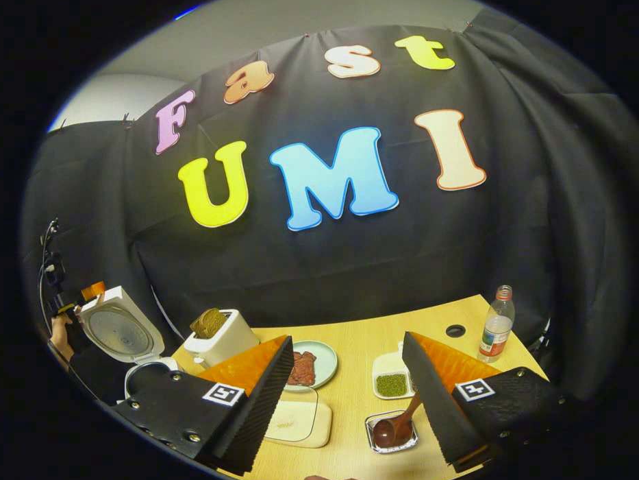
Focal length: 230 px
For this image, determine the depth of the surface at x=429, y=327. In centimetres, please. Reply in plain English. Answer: Looking through the camera, the surface at x=429, y=327 is about 50.8 cm away.
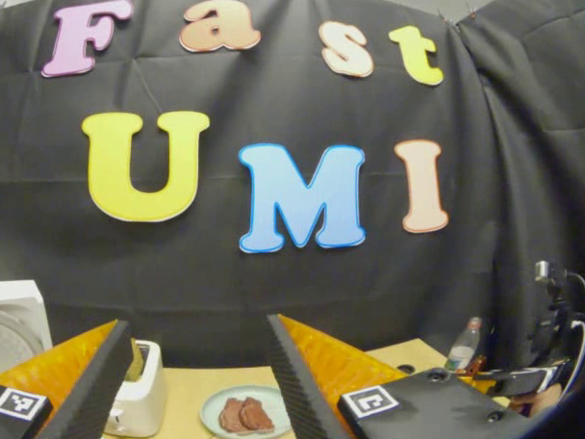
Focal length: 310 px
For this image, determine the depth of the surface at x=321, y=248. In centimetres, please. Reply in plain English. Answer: Looking through the camera, the surface at x=321, y=248 is about 89.5 cm away.
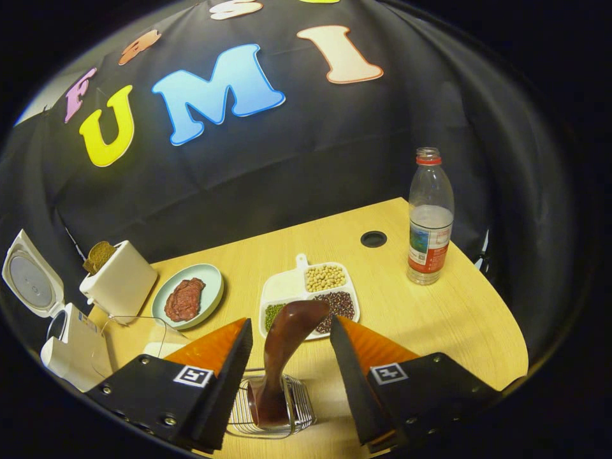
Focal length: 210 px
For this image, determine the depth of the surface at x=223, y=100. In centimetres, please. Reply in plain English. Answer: Looking through the camera, the surface at x=223, y=100 is about 39.8 cm away.
